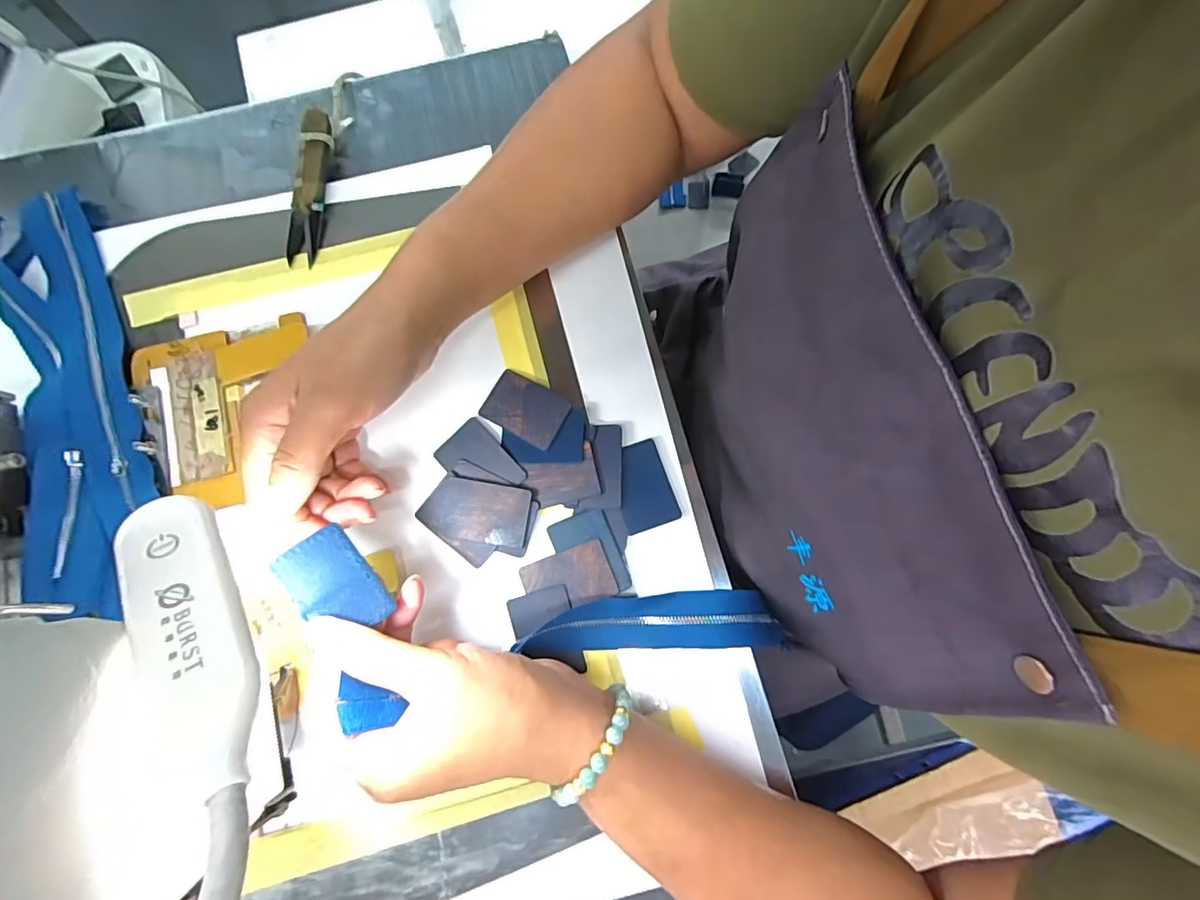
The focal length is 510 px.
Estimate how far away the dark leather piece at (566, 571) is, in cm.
30.0
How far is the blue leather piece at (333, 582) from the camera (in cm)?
23.7
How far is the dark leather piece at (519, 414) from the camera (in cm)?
31.9
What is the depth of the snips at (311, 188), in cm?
34.8
